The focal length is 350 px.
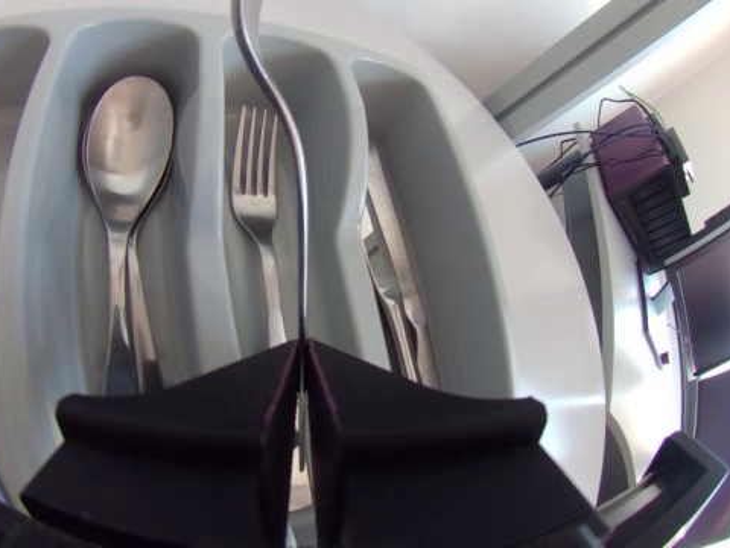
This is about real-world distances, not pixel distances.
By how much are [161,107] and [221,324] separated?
99 mm

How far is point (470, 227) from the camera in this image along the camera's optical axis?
17.2 cm

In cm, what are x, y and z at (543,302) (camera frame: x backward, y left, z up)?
(-30.2, -17.4, -2.8)

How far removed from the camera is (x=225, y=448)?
0.038 m

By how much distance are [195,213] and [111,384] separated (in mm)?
72

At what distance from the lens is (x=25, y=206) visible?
0.058 metres

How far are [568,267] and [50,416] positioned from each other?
0.456m

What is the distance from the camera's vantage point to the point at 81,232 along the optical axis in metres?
0.105

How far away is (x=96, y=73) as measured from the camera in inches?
3.76

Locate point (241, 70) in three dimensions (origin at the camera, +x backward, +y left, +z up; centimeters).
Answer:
(-13.0, 5.3, 9.3)

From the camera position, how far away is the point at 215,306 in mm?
115

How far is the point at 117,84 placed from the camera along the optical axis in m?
0.103

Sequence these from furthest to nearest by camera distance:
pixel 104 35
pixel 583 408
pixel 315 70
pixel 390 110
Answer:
pixel 583 408 > pixel 390 110 > pixel 315 70 > pixel 104 35

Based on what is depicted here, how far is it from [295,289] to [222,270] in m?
0.039

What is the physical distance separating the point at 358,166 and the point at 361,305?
0.060 m

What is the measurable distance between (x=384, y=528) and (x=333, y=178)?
0.138 meters

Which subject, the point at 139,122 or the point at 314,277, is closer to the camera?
the point at 139,122

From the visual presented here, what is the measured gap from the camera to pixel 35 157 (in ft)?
0.202

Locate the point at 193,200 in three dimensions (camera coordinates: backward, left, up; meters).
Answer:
(-0.110, 0.060, 0.026)

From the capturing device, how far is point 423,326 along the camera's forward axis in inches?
7.29

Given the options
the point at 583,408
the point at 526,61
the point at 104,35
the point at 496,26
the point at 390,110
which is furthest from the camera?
the point at 526,61

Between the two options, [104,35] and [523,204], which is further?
[523,204]
